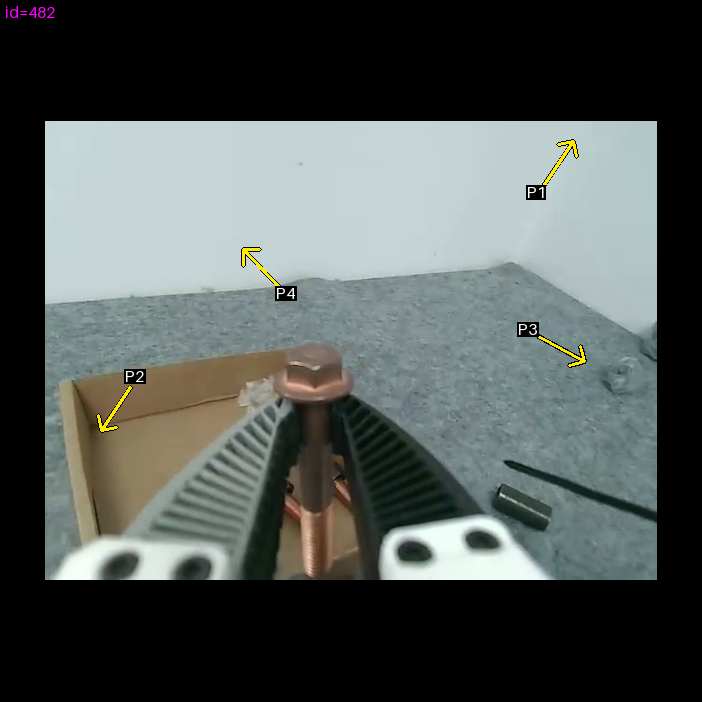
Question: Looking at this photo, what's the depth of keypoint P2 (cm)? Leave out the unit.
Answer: 27.3

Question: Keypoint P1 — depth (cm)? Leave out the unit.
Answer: 59.9

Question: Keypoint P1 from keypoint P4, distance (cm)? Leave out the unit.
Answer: 48.5

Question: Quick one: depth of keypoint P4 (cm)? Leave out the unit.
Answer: 44.1

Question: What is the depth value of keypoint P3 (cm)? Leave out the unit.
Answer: 49.3

